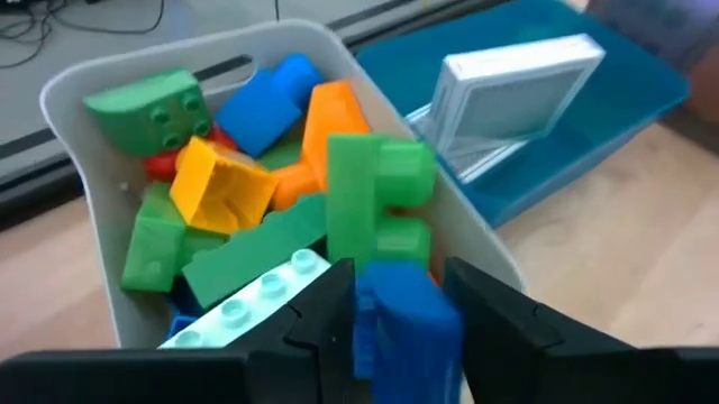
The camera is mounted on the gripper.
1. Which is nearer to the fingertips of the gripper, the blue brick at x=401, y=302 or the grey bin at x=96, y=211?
the blue brick
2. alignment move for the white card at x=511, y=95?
right 7.4 cm, up 4.4 cm
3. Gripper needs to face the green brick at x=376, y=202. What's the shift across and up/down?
left 0.4 cm, up 0.7 cm
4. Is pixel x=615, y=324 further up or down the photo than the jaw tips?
down
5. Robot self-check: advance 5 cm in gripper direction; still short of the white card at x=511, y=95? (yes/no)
yes
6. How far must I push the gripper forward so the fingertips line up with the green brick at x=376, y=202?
around 4.1 cm
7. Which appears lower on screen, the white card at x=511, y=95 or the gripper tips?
the gripper tips
